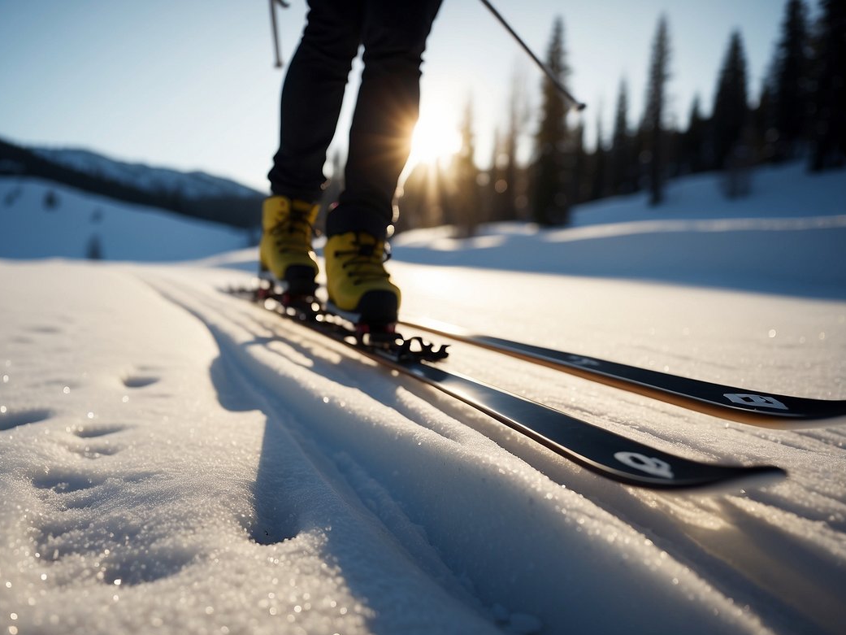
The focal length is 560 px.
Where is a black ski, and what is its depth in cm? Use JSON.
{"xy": [540, 417], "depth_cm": 88.6}
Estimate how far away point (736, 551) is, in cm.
66.6
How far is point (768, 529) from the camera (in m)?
0.68
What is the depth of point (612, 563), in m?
0.63
